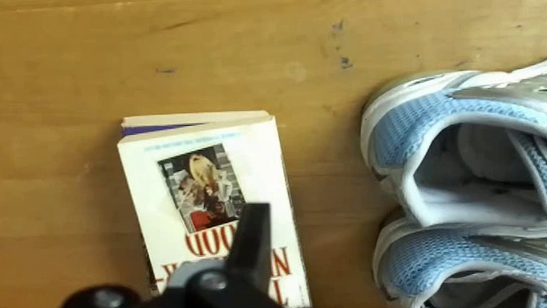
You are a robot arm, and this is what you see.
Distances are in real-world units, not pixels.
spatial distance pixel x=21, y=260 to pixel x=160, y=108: 18 centimeters.
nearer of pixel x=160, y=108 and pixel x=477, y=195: Pixel x=477, y=195.
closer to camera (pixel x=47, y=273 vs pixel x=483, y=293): Pixel x=483, y=293.
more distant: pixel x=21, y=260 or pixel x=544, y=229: Pixel x=21, y=260.
